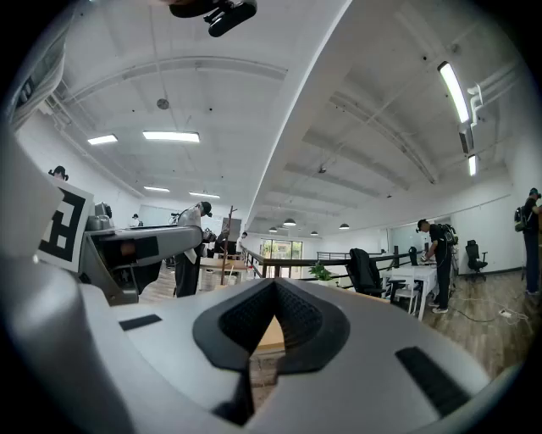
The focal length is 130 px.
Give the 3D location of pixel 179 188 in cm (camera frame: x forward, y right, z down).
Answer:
(510.1, -443.9, -128.9)

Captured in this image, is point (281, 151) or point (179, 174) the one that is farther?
point (179, 174)

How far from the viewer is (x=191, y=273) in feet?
5.392

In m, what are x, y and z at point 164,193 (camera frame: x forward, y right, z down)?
(4.808, -5.060, -1.042)

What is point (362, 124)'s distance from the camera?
76.49 inches

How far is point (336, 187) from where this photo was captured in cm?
469.0

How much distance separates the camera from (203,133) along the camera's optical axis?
2587 millimetres

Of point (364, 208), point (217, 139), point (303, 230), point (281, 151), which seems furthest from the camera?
point (303, 230)

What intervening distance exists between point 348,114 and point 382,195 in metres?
4.823

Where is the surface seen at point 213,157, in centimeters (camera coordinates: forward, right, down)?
(347.4, -183.6, -179.0)

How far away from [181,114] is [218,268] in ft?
10.547

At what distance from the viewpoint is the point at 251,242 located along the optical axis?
6.518 meters

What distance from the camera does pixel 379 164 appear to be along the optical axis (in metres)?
2.979

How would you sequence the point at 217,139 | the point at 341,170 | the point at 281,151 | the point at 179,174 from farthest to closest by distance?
the point at 179,174, the point at 341,170, the point at 217,139, the point at 281,151

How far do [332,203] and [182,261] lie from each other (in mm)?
6222

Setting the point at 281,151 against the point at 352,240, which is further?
the point at 352,240

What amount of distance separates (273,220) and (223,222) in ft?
8.935

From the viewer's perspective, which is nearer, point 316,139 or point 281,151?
point 281,151

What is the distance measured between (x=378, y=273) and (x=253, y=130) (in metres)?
3.520

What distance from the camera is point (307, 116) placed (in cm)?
84.6

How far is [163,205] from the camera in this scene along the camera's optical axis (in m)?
4.716

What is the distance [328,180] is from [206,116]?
3953mm

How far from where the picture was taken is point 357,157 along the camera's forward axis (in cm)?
292.9
